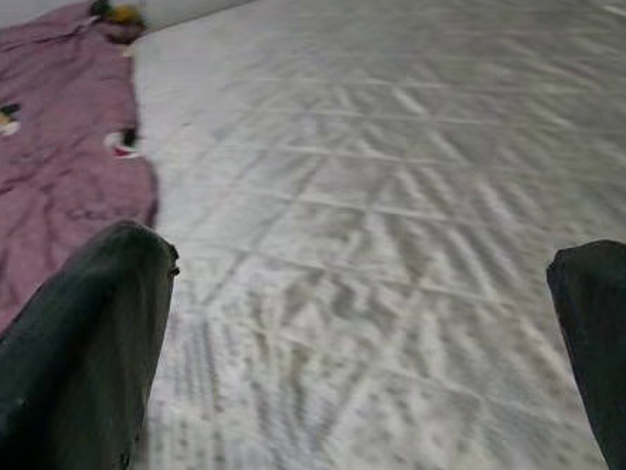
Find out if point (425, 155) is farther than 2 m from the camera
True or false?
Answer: false
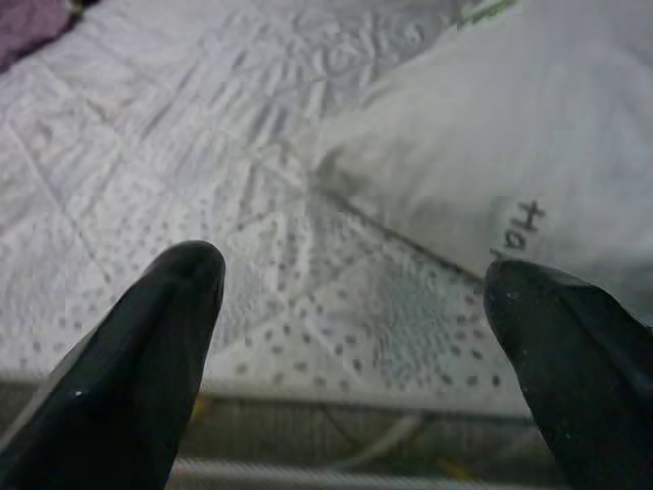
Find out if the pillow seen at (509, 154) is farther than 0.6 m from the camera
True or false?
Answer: false
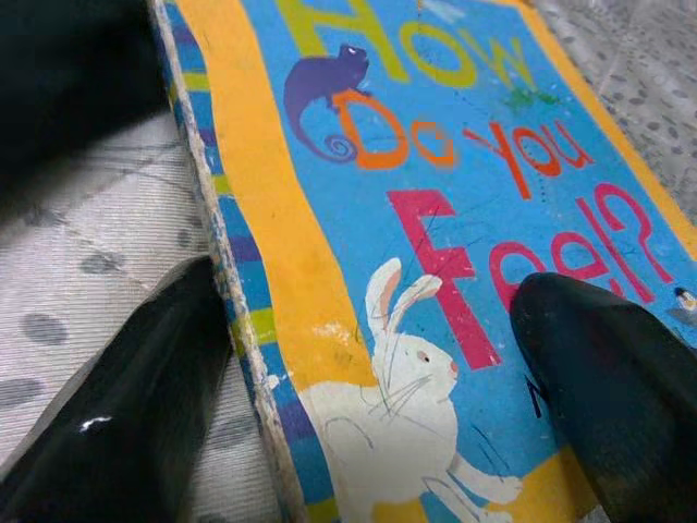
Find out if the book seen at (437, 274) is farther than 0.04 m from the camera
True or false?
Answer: true
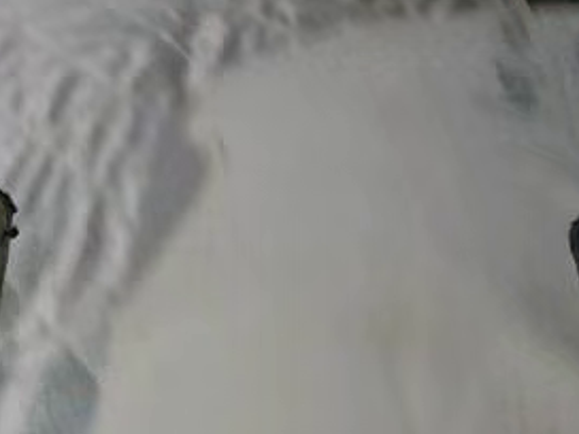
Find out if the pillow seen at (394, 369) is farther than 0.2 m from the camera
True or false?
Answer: true
